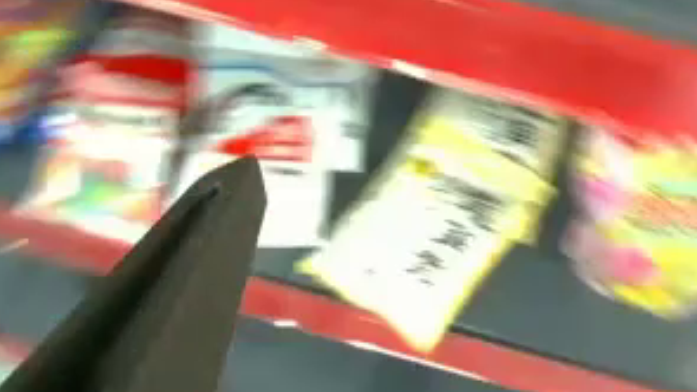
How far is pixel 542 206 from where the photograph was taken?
69.3 centimetres

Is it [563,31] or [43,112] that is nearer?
[563,31]

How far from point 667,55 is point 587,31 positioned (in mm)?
31

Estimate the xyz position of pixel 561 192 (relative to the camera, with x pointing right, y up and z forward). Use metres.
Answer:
(0.195, 0.003, 0.696)

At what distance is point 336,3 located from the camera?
0.311 metres

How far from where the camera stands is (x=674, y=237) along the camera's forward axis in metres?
0.572

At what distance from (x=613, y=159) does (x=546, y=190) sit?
0.511ft

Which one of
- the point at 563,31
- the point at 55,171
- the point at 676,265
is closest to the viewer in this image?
the point at 563,31

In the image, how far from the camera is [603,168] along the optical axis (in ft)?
1.807

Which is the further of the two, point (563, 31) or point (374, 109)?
point (374, 109)

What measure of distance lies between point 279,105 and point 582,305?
1.051 ft

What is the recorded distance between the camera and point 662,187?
1.781 ft

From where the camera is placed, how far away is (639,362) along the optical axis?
2.037ft

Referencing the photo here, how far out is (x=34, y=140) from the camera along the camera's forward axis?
76.8cm

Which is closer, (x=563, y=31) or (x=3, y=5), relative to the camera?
(x=563, y=31)

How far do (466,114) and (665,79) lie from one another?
44.3 centimetres

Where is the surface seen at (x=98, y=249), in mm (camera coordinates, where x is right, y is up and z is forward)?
(-213, -48, 736)

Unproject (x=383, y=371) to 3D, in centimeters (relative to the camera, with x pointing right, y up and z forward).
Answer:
(5.0, -23.5, 104.1)

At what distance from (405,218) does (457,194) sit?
51 mm

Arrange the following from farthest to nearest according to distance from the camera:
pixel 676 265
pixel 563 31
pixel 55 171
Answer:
1. pixel 55 171
2. pixel 676 265
3. pixel 563 31

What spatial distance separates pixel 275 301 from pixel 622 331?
30.3cm

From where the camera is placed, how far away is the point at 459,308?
661mm

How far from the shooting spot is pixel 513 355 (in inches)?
25.61
